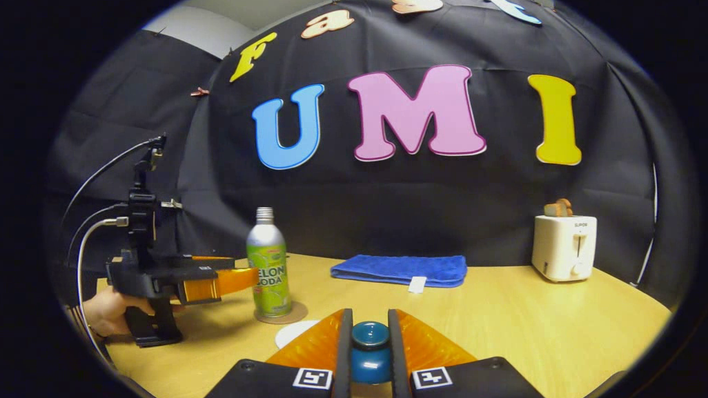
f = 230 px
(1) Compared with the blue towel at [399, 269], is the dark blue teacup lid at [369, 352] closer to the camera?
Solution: Yes
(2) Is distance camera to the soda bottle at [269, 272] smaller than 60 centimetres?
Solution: Yes
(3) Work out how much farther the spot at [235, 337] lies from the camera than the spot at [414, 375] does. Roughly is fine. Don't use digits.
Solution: Nineteen centimetres
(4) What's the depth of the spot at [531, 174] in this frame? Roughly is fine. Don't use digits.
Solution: Forty-six centimetres
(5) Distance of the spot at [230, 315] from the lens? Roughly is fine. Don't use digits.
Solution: Thirty-one centimetres
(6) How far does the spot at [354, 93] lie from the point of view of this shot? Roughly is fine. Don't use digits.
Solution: Sixty-eight centimetres
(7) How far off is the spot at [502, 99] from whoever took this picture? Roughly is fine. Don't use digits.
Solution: Forty-six centimetres
